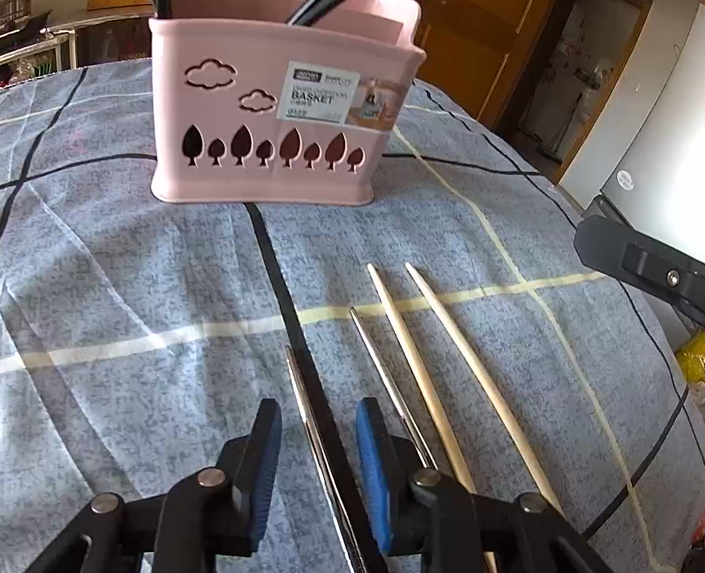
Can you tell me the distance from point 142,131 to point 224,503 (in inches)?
10.74

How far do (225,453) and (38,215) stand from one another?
18.9 cm

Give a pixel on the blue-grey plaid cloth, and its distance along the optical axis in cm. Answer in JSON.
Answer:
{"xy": [88, 295], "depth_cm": 13.1}

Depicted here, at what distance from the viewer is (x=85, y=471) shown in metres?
0.086

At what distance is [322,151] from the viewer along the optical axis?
203mm

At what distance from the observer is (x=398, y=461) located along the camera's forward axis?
0.081 m

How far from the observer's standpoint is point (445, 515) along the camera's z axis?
6.1 cm

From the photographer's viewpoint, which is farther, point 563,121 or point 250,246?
point 563,121

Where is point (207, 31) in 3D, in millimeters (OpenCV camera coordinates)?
(-62, -121, 126)

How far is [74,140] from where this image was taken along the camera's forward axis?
0.204m

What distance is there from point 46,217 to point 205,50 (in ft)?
0.431

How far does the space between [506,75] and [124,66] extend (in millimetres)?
1781

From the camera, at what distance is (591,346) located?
21.8 cm

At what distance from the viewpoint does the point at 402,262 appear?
0.209 metres

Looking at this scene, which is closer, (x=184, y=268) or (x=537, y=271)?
(x=184, y=268)

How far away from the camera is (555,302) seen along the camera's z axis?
0.233 metres

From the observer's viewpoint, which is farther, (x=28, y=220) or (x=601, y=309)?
(x=601, y=309)

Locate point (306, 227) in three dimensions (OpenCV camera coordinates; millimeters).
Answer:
(-26, -33, 201)

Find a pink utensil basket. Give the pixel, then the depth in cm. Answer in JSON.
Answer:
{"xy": [287, 113], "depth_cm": 17.6}
